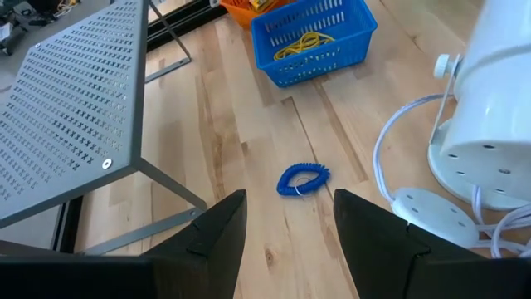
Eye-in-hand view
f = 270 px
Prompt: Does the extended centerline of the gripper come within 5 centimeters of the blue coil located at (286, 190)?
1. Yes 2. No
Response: 2

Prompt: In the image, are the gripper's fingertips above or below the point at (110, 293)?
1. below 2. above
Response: 2

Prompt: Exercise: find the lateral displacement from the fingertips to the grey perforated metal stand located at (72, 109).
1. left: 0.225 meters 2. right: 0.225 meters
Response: 1

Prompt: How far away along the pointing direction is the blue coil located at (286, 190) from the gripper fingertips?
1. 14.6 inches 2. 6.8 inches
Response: 2

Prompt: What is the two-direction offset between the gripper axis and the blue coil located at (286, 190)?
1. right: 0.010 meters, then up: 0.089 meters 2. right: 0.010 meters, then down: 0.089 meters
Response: 2

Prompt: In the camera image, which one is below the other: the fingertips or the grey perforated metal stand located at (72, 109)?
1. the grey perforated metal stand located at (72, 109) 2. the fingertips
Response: 2

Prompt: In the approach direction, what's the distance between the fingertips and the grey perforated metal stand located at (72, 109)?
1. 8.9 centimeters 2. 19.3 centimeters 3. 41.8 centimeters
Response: 2

